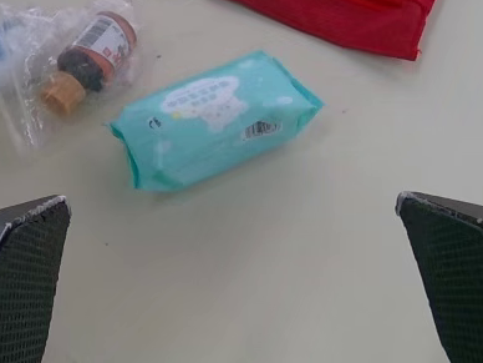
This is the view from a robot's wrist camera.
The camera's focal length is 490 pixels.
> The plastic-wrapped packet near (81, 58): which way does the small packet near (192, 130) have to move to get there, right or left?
left
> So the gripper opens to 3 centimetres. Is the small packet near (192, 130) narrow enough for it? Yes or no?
no
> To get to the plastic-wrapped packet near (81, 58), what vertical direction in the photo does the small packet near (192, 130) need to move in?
up
